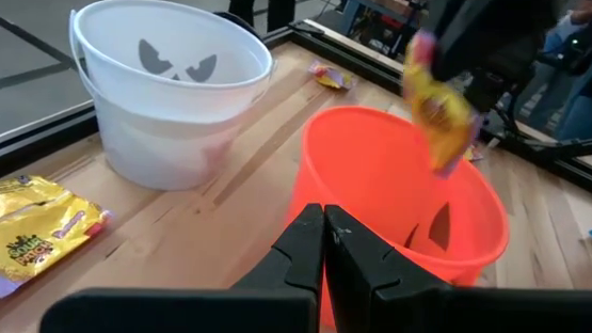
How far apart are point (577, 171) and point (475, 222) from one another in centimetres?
49.2

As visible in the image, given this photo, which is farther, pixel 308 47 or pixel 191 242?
pixel 308 47

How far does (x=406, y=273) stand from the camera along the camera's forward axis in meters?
0.06

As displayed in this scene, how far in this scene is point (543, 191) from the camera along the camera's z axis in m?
0.53

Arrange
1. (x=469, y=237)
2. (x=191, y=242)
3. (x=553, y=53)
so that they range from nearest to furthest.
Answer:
(x=469, y=237) < (x=191, y=242) < (x=553, y=53)

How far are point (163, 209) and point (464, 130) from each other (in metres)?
0.23

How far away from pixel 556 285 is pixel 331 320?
0.28m

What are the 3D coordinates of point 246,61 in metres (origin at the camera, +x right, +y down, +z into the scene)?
(-0.046, -0.098, 0.322)

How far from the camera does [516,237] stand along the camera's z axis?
41.6cm

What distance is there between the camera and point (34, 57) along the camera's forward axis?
181.2cm

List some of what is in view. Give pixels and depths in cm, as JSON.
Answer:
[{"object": "white cup", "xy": [170, 127], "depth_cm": 24.1}]

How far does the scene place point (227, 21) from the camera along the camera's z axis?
0.32 metres

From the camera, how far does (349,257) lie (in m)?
0.07

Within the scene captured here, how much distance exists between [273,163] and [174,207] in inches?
4.77

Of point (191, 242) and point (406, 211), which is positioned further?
point (406, 211)

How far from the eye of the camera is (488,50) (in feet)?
0.65

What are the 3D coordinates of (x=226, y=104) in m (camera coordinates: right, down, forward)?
(-0.050, -0.045, 0.246)

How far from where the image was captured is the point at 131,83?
0.716 ft
